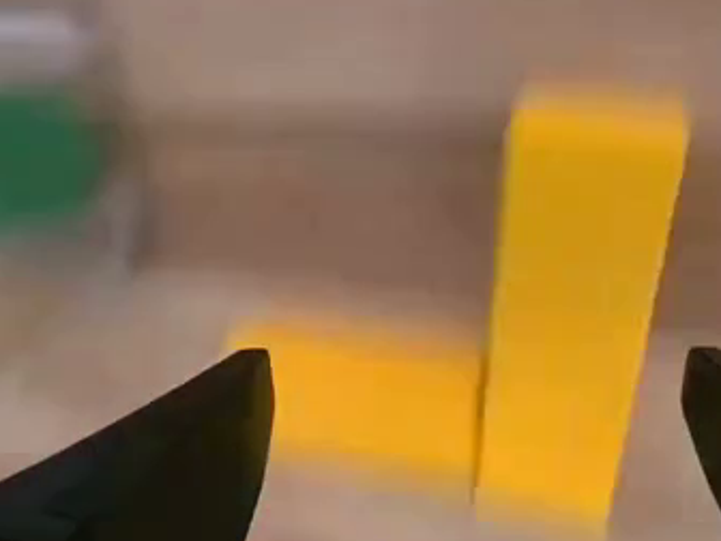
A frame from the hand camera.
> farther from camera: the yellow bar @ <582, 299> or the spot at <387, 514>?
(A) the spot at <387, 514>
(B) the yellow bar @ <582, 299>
A
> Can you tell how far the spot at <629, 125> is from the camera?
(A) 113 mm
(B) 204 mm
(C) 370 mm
A
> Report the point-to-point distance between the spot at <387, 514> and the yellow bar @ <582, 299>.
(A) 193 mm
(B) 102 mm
B
